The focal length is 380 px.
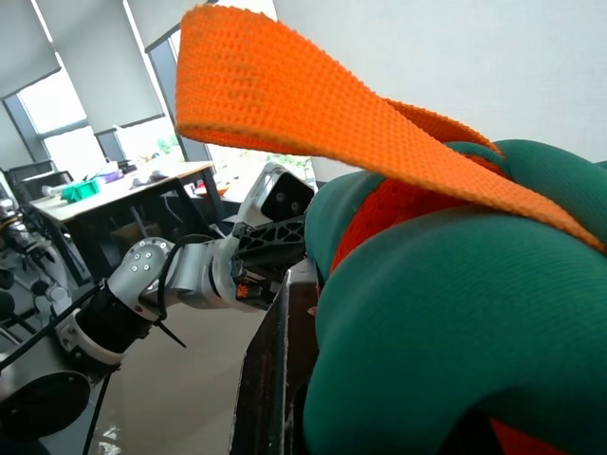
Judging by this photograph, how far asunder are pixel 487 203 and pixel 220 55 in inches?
1.72

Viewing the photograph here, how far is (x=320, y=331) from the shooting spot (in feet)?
0.202

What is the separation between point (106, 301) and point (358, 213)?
1.065 ft

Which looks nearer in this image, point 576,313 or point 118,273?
point 576,313

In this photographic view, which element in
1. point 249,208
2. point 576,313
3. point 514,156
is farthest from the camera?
point 249,208

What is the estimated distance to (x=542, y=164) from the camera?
0.209 feet

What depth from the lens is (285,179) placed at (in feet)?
0.897

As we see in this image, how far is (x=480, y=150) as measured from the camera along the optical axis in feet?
0.230

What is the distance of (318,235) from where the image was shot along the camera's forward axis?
0.287ft

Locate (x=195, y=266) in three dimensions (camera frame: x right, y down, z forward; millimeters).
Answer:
(-88, 34, 323)

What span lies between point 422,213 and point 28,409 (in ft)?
1.242

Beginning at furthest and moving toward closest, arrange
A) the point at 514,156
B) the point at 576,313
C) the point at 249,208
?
1. the point at 249,208
2. the point at 514,156
3. the point at 576,313

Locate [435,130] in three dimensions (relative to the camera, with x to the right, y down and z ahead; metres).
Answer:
(0.028, -0.020, 0.075)

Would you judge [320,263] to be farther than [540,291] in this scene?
Yes

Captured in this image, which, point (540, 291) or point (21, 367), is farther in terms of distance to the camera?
point (21, 367)

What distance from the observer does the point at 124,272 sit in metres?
0.336

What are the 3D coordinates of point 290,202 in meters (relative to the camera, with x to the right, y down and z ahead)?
(-0.006, -0.019, 0.280)

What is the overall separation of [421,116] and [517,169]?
0.80 inches

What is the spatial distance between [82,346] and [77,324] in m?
0.020

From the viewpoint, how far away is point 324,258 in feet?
0.264

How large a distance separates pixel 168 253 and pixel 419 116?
305mm

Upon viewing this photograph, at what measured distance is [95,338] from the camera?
330 millimetres

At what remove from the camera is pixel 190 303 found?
1.099 feet
